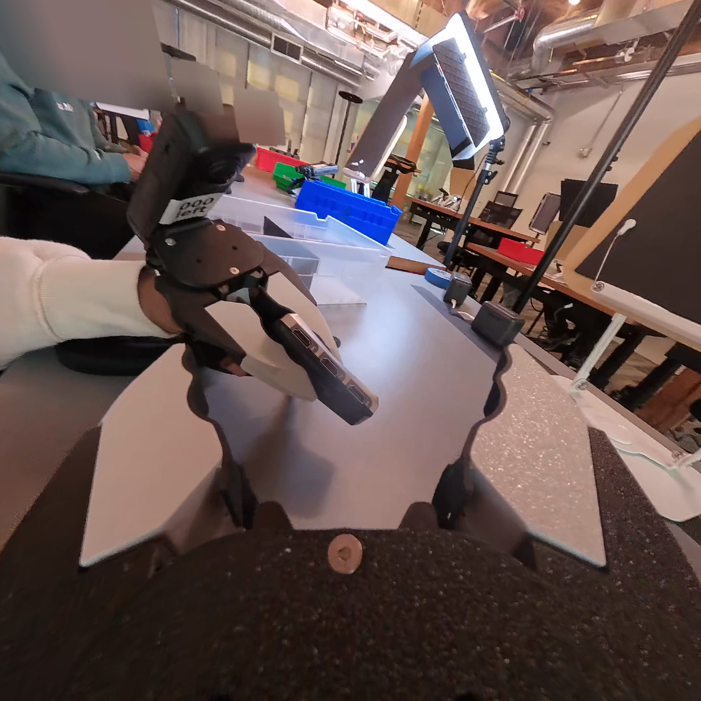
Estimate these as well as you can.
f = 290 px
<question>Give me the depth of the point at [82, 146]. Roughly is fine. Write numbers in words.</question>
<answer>Eighty-seven centimetres</answer>
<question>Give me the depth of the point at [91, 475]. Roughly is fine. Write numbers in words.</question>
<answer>Seven centimetres</answer>
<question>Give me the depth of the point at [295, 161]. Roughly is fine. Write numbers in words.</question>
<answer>One hundred eighty-two centimetres</answer>
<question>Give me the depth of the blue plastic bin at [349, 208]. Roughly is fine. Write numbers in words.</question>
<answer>Eighty-three centimetres</answer>
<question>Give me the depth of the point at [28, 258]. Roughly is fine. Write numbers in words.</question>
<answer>Twenty-two centimetres</answer>
